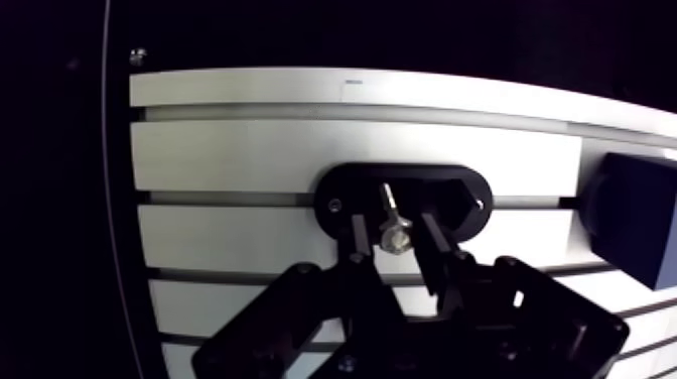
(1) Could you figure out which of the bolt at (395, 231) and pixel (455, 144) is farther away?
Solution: pixel (455, 144)
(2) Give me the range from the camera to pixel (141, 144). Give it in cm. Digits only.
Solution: 20.8
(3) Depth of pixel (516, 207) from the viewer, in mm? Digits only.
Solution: 226
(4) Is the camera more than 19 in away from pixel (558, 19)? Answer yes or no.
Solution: no
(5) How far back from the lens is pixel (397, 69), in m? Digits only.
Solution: 0.205
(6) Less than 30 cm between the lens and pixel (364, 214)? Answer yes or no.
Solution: yes
